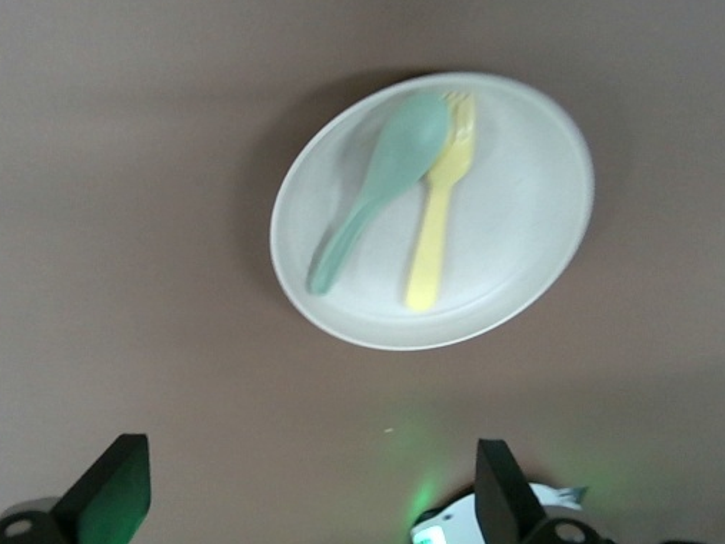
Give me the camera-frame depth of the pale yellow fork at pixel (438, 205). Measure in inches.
~14.0 inches
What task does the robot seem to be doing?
It seems to be handling tableware, perhaps placing utensils on a plate or picking them up.
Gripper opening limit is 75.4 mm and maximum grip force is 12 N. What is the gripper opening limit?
75.4 mm
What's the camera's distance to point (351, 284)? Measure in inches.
~15.2 inches
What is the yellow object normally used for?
Picking up food to eat
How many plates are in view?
One
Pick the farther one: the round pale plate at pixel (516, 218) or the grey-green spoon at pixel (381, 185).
the round pale plate
